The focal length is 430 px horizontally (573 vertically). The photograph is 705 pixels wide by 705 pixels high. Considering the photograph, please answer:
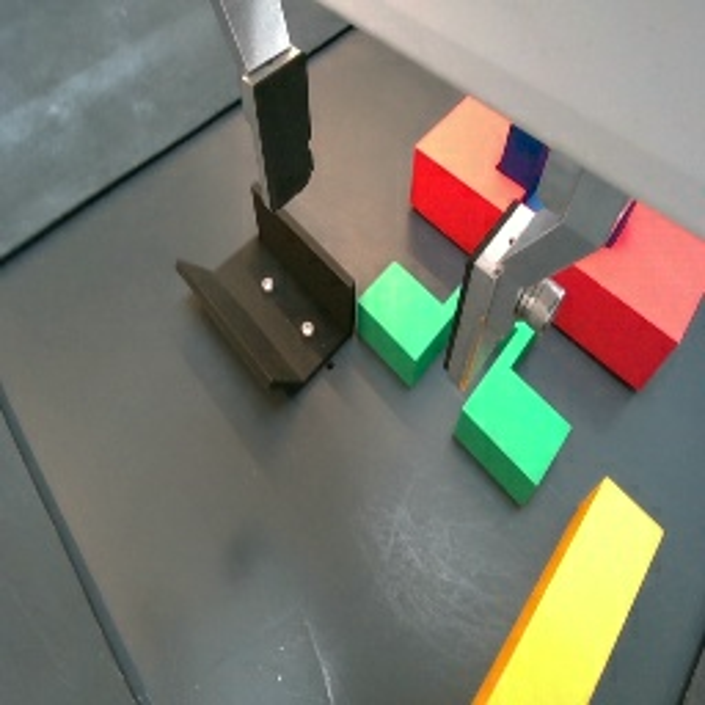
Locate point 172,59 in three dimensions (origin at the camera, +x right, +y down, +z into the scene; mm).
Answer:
(-185, -235, 456)

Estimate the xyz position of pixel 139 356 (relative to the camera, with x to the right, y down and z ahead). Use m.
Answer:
(-0.169, 0.003, 0.351)

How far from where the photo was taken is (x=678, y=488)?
0.302m

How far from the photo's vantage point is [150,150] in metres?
0.450

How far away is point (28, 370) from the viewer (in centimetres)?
34.7

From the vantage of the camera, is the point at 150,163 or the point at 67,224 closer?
the point at 67,224

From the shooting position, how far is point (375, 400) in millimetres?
332

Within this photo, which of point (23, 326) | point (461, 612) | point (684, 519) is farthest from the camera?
point (23, 326)

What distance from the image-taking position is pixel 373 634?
0.865ft

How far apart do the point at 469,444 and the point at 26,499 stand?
0.305 m

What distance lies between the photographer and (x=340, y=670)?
10.06 inches

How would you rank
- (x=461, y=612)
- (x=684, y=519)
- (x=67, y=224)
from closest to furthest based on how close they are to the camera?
(x=461, y=612) < (x=684, y=519) < (x=67, y=224)

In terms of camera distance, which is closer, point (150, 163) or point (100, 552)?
point (100, 552)

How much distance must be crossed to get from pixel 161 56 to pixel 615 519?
51.1 centimetres

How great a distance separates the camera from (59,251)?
40.2 centimetres

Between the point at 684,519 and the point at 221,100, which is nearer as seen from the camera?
the point at 684,519

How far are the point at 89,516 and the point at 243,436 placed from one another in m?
0.112

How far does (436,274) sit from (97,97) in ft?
1.174

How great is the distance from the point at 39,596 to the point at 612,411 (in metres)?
0.401

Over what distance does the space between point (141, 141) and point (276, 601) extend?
373 mm

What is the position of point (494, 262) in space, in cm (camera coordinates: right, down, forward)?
(4.0, -1.8, 11.6)

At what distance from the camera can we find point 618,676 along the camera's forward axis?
0.832 ft

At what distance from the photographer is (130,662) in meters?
0.258
